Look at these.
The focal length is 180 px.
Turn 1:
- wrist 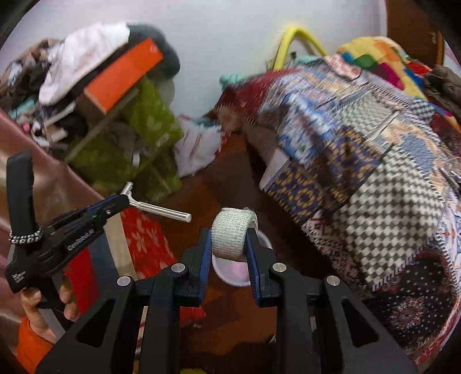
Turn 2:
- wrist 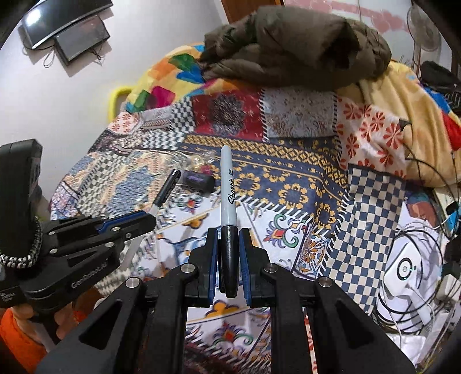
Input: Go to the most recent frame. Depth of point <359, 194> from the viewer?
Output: 23.2 centimeters
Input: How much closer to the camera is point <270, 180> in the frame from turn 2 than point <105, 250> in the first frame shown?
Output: 20.0 centimeters
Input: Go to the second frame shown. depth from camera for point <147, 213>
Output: 17.2 centimeters
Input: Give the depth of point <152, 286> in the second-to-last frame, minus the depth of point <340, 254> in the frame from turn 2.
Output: -14.8 centimeters
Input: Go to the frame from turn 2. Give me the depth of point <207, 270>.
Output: 7.8 centimeters
